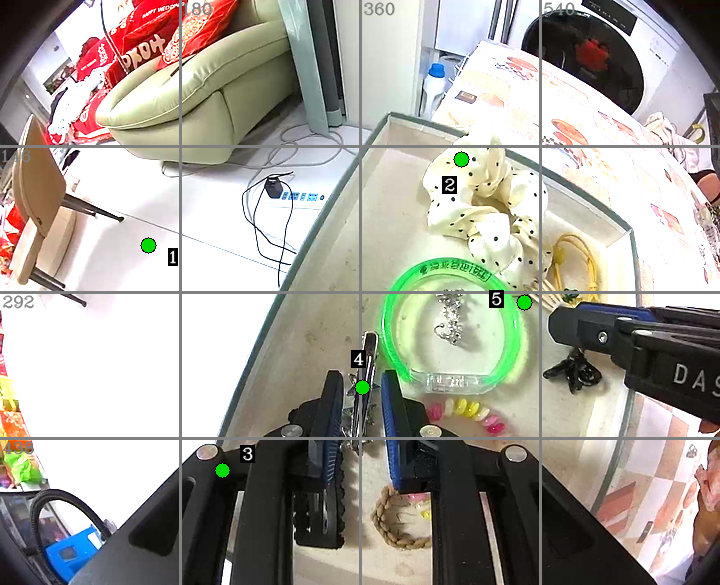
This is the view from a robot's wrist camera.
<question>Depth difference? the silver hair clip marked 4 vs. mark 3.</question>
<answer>The camera's distance to the silver hair clip marked 4 is greater than its distance to mark 3 by 6.9 centimeters.</answer>
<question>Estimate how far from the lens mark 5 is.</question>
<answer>Mark 5 is at a depth of 15.0 centimeters.</answer>
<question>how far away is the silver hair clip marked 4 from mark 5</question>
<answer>The real-world distance between mark 5 and the silver hair clip marked 4 is approximately 10.9 centimeters.</answer>
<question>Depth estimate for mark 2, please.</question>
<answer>The z-distance from the camera to mark 2 is 13.3 centimeters.</answer>
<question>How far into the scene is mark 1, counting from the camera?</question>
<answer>The photo places mark 1 at a depth of 85.1 centimeters.</answer>
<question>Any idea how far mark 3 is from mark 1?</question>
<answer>The distance of mark 3 from mark 1 is about 117.9 centimeters.</answer>
